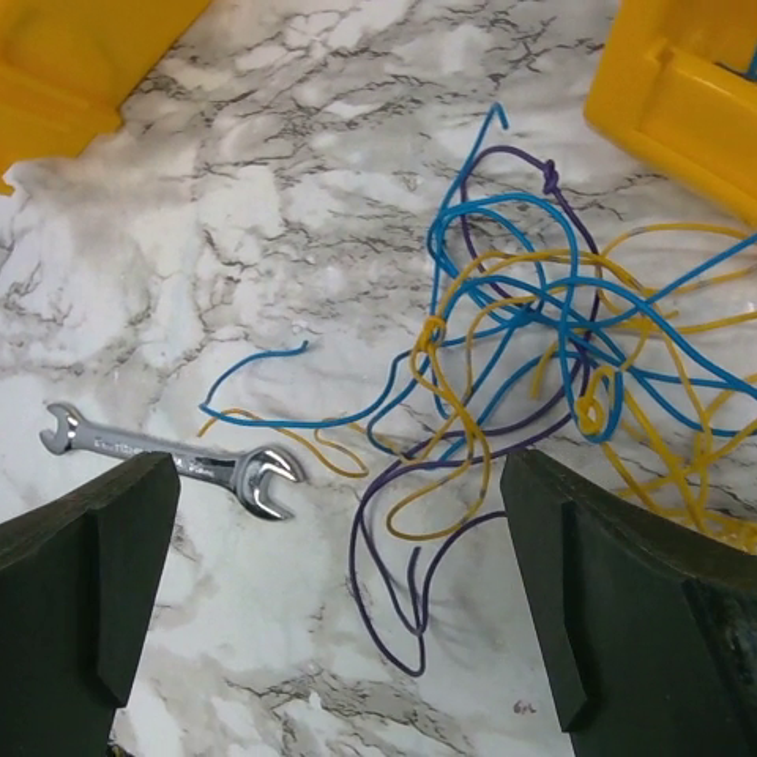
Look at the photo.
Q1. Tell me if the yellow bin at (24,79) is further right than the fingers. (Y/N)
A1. N

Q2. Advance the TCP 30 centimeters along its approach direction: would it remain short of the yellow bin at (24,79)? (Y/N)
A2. N

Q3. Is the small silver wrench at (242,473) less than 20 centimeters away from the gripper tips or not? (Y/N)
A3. Y

